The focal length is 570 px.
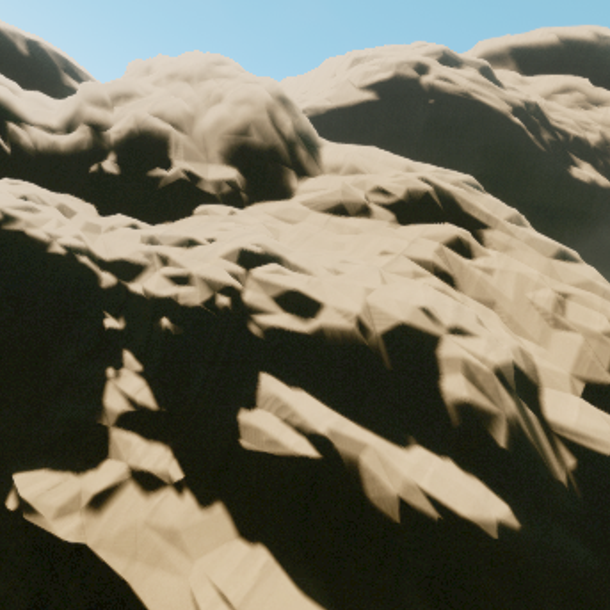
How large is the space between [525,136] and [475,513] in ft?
196

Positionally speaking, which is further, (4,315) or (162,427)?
(4,315)

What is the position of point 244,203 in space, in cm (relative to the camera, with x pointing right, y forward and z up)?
(-226, 2045, 358)

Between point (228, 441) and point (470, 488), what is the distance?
4985mm

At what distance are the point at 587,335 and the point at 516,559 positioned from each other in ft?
24.1

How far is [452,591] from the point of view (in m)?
10.8

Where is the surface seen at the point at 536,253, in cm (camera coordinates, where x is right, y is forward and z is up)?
(709, 1893, 155)

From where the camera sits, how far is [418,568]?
1067cm

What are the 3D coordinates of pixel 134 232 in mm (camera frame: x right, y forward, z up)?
(-5085, 16429, 2129)

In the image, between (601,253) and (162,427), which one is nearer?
(162,427)

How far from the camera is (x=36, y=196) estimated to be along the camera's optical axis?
16862 millimetres

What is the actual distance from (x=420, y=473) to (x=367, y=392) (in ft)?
7.28

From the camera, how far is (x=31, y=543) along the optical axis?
36.3 feet

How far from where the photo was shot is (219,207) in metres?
19.0

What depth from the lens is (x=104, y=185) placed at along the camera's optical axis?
64.9 ft

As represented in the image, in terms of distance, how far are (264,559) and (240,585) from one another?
2.45 feet

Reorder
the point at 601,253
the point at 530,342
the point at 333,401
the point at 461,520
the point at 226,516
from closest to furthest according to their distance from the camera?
the point at 461,520, the point at 226,516, the point at 333,401, the point at 530,342, the point at 601,253

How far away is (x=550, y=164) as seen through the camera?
2498 inches

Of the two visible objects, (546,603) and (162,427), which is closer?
(546,603)

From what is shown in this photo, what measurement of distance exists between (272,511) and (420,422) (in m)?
3.70

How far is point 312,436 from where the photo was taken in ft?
37.8

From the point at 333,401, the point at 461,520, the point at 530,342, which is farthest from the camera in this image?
the point at 530,342

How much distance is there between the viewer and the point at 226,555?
422 inches
